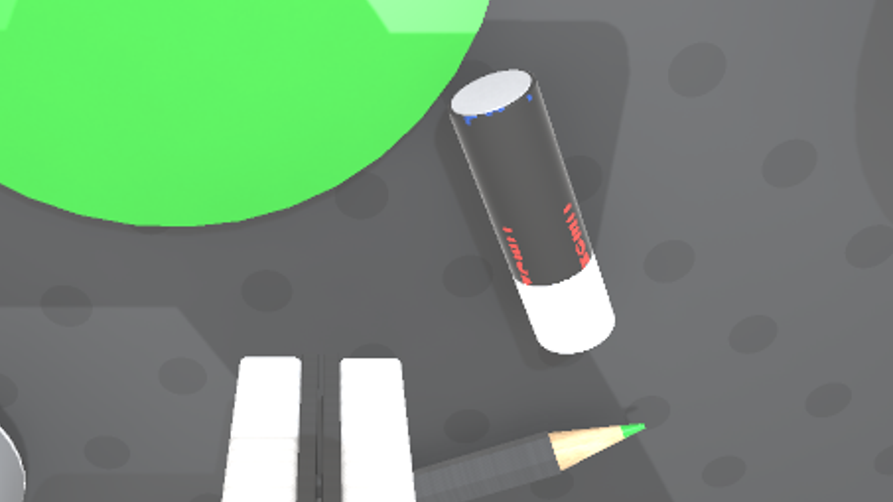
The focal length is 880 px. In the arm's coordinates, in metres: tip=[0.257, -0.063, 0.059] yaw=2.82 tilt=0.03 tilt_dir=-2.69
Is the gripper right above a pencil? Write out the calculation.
Pencil: pixel (428, 491)
Where the gripper would land: (318, 284)
Error right in the image ≈ 0.023 m
Error up in the image ≈ -0.046 m
Image right, in the arm's axes = (cos(yaw), sin(yaw)) = (cos(2.82), sin(2.82)) = (-0.949, 0.316)
Image up, in the arm's axes = (-sin(yaw), cos(yaw)) = (-0.316, -0.949)
Move = error right × image right + error up × image up = 0.023 × (-0.949, 0.316) + (-0.046) × (-0.316, -0.949) = (-0.007, 0.051) m
Goal = tip + move = (0.257, -0.063) + (-0.007, 0.051) = (0.250, -0.012) m
Distance to move = √((-0.007)² + 0.051²) = 0.051 m
Lined up (within 0.02 m)? 0.051 ≥ 0.02, so no
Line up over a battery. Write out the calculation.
Battery: pixel (533, 209)
Where the gripper would land: (318, 284)
Error right in the image ≈ 0.033 m
Error up in the image ≈ 0.024 m
Image right, in the arm's axes = (cos(yaw), sin(yaw)) = (cos(2.82), sin(2.82)) = (-0.949, 0.316)
Image up, in the arm's axes = (-sin(yaw), cos(yaw)) = (-0.316, -0.949)
Move = error right × image right + error up × image up = 0.033 × (-0.949, 0.316) + 0.024 × (-0.316, -0.949) = (-0.039, -0.012) m
Goal = tip + move = (0.257, -0.063) + (-0.039, -0.012) = (0.218, -0.075) m
Distance to move = √((-0.039)² + (-0.012)²) = 0.041 m
Lined up before moving (within 0.02 m)? 0.041 ≥ 0.02, so no
